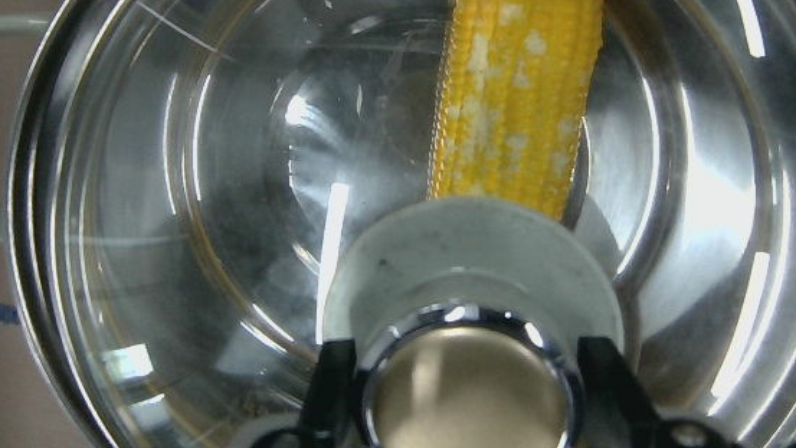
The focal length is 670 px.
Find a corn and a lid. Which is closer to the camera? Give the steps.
Corn: at (523, 45), depth ≈ 21.2 cm
Lid: at (232, 92), depth ≈ 26.2 cm
Compare the depths: 21.2 < 26.2
Closer: corn
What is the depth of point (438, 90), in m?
0.274
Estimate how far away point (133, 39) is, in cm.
19.2
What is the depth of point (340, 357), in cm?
13.3
